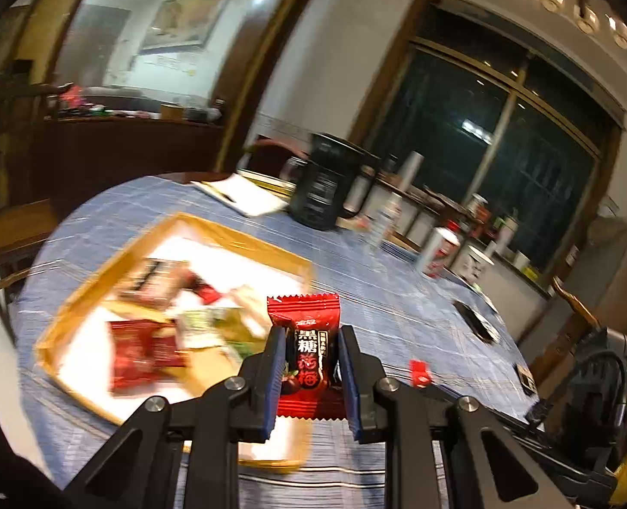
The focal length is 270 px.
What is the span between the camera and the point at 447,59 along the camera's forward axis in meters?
1.32

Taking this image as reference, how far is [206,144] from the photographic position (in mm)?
1521

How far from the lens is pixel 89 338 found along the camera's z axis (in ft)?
0.56

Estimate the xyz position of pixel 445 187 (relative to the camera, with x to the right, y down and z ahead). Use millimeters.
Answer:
(882, -456, 1580)

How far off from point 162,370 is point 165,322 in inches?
2.18

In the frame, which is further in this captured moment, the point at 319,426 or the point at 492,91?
the point at 492,91

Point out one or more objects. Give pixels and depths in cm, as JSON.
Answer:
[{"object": "red candy packet", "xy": [306, 350], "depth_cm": 10.9}]

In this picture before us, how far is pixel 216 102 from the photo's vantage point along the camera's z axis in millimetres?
1477

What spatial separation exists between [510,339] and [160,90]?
202.9cm

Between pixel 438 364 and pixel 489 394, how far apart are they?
13.0 cm

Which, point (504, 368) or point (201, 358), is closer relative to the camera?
point (201, 358)

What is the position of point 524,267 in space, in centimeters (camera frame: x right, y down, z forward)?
(142.3, 6.4, 136.7)

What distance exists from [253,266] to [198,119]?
1432 millimetres

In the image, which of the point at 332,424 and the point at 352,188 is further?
the point at 352,188

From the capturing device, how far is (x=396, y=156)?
168.1 cm

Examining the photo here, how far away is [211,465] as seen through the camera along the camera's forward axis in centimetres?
4.2

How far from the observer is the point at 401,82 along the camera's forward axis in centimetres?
153.5

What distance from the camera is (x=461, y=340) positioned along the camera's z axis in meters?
0.48
